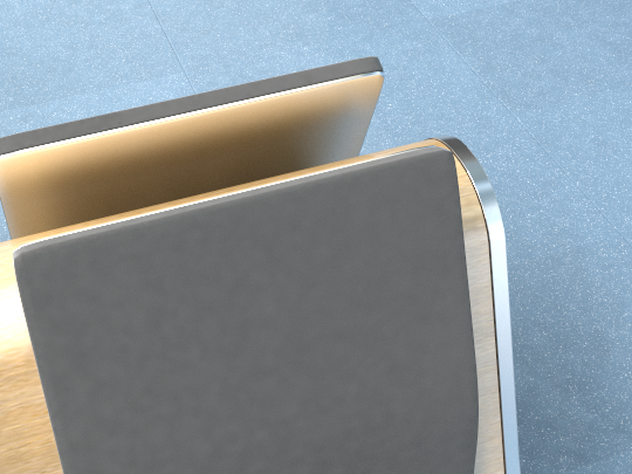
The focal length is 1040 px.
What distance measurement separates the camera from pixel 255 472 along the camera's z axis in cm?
120

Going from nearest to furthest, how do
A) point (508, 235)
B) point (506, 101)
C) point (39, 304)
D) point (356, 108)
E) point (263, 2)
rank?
point (39, 304)
point (356, 108)
point (508, 235)
point (506, 101)
point (263, 2)

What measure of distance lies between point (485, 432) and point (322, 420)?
11.1 inches

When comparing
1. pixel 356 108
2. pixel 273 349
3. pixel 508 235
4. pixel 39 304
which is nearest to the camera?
pixel 39 304

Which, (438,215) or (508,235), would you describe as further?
(508,235)

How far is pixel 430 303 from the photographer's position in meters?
1.20

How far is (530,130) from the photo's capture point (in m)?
2.65

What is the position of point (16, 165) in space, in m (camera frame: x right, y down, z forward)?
(-0.35, -0.08, 1.18)

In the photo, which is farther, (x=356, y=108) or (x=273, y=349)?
(x=356, y=108)

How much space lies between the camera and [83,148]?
1196 mm

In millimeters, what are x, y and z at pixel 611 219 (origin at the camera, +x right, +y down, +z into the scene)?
(666, -42, 2405)

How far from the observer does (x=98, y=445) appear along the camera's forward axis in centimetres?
112

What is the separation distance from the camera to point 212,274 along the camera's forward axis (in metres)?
1.10

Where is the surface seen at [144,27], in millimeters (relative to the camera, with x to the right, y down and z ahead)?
(-506, -619, 3015)

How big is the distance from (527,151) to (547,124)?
0.13m

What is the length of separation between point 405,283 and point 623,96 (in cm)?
177

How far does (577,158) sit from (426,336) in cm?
147

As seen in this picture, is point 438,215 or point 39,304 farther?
point 438,215

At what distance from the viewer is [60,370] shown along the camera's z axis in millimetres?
1080

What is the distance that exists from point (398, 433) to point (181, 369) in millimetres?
287

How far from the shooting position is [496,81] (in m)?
2.81

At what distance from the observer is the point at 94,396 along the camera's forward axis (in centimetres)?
110

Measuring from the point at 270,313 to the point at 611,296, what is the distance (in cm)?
128
